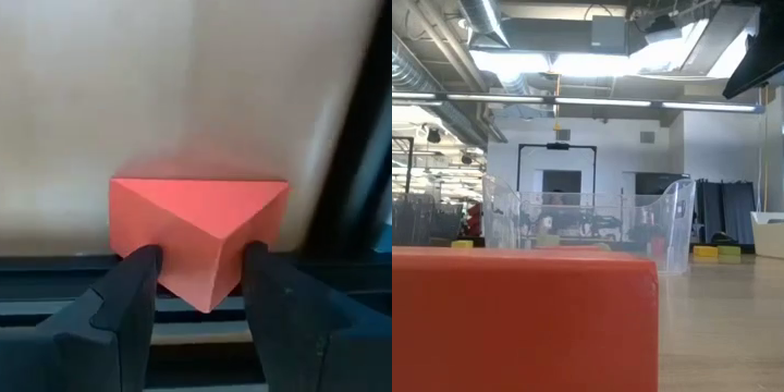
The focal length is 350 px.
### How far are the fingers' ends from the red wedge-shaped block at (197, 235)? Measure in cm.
1.5 centimetres

